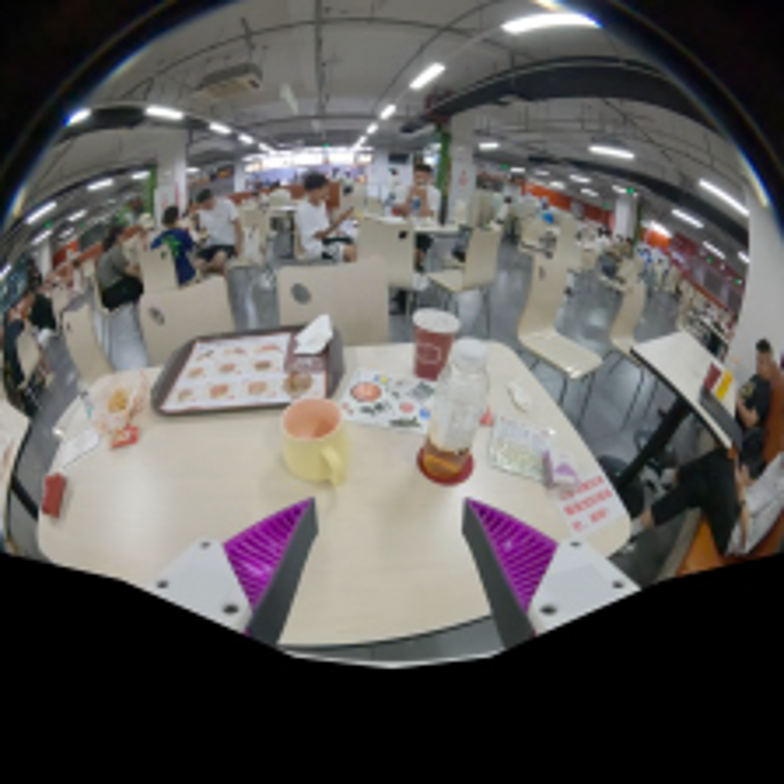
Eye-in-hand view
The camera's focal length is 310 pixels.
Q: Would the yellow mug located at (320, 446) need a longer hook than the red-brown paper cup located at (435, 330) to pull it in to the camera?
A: no
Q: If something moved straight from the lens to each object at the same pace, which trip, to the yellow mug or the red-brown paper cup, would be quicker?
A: the yellow mug
